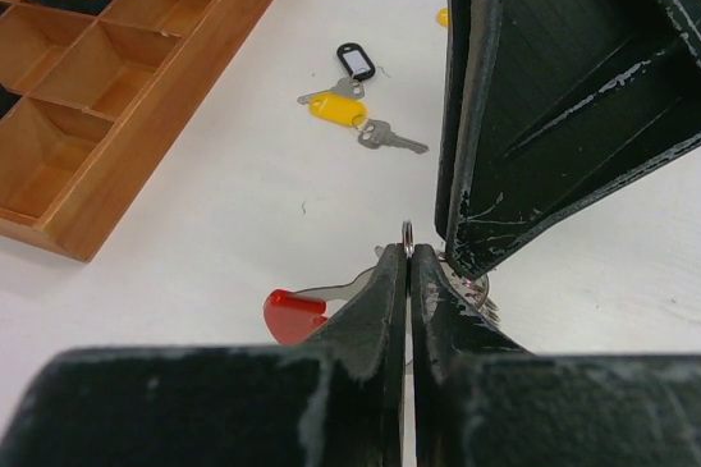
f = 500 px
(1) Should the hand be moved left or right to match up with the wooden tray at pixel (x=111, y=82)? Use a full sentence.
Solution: Relative to my fingers, the wooden tray is on my left.
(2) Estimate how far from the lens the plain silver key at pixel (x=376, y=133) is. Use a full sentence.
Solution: The plain silver key at pixel (x=376, y=133) sits 37.1 cm from the camera.
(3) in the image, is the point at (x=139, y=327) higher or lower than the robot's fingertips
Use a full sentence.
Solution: The point at (x=139, y=327) is lower in the image.
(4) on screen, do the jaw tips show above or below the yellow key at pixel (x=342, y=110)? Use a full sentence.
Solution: The jaw tips appear below the yellow key at pixel (x=342, y=110) in the photo.
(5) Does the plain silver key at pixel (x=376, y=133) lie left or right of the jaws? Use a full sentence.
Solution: To grasp the plain silver key at pixel (x=376, y=133), the jaws have to slide left.
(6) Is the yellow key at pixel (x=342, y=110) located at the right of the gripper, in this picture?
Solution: No.
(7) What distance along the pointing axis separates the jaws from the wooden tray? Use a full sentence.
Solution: The remaining forward travel before the fingers are even with the wooden tray is 25.3 cm.
